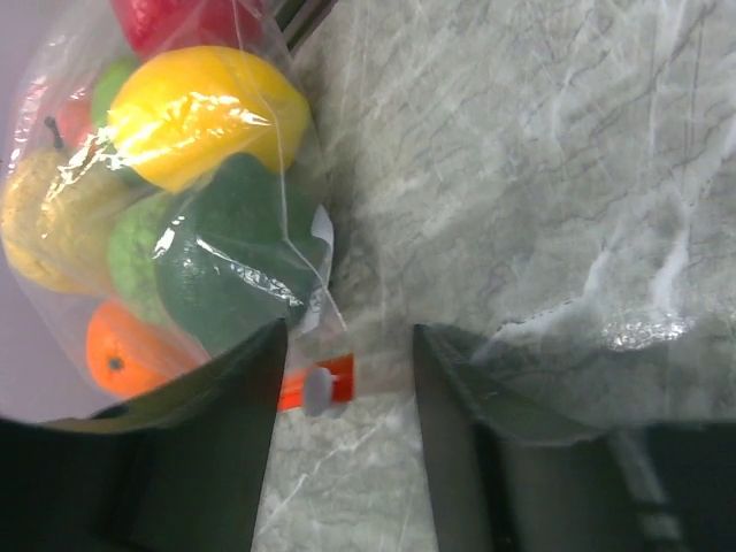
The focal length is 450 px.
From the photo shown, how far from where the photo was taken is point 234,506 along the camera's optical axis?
9.7 cm

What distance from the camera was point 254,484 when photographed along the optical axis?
114mm

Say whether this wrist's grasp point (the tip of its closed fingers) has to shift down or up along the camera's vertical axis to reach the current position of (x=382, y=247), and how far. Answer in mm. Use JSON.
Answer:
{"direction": "up", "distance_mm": 30}

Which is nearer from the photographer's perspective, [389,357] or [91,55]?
[389,357]

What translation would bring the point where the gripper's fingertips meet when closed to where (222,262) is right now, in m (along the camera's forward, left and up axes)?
(0.005, 0.044, 0.023)

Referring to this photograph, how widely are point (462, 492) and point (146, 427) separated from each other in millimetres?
50

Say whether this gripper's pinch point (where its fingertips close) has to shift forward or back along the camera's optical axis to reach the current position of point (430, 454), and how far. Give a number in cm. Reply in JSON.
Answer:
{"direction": "back", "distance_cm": 3.7}

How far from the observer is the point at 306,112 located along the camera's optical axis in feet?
0.667

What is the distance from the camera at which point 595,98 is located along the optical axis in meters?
0.111

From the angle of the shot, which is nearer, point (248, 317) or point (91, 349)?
point (248, 317)

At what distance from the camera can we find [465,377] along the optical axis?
98 millimetres

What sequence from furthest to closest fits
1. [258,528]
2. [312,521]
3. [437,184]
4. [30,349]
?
[30,349], [258,528], [312,521], [437,184]

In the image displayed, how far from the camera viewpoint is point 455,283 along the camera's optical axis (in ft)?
0.472

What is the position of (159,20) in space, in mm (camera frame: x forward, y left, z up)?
(200, 93, 116)

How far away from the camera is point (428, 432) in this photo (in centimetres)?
11.7

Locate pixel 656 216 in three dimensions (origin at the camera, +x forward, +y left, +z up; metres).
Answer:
(0.099, -0.064, 0.014)

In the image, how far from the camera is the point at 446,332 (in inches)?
5.74

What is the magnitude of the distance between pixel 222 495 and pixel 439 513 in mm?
46

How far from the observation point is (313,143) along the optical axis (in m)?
0.204

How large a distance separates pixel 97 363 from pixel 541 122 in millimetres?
264

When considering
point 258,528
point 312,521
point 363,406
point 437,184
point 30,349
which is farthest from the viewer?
point 30,349

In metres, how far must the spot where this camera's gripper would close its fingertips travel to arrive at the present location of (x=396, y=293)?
0.026

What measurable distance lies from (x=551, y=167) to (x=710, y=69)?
0.037 m

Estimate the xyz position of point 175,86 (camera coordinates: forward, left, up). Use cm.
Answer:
(17.7, 7.6, 7.6)

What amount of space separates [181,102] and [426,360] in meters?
0.139

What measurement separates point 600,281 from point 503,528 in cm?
7.0

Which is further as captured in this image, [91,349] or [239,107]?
[91,349]
